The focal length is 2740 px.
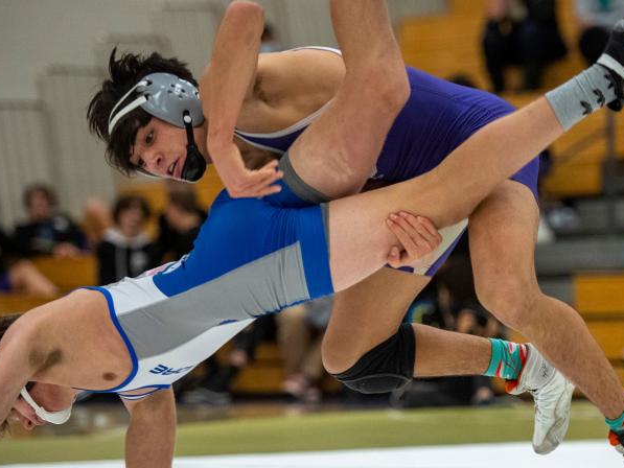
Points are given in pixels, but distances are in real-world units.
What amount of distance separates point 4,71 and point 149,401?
1779cm

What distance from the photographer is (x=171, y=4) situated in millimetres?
23495

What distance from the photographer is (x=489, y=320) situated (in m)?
15.6

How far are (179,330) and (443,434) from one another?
21.6 feet

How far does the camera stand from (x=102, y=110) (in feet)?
20.8

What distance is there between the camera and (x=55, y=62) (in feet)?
79.0

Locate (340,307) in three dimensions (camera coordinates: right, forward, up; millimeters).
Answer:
(72, 6932, -187)

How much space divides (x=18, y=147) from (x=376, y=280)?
1651cm

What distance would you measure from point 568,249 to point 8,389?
12398mm

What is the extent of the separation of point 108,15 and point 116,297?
62.3 ft

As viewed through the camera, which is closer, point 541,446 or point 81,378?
point 81,378

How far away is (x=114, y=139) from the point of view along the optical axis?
245 inches

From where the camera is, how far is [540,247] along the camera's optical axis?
1777cm

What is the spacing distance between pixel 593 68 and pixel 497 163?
11.7 inches

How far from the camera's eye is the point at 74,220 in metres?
22.1

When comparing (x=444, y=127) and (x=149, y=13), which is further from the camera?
(x=149, y=13)

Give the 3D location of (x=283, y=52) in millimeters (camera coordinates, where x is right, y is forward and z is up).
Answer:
(-67, 6544, 433)

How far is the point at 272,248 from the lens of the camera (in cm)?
573

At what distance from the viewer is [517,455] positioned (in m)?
9.74

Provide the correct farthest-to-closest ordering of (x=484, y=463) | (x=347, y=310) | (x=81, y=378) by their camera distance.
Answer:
(x=484, y=463), (x=347, y=310), (x=81, y=378)

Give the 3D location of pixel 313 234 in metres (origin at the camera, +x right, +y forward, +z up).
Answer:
(0.00, 5.73, 0.00)

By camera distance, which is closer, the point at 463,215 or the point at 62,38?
the point at 463,215

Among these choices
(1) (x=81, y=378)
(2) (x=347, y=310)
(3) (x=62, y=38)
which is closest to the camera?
(1) (x=81, y=378)
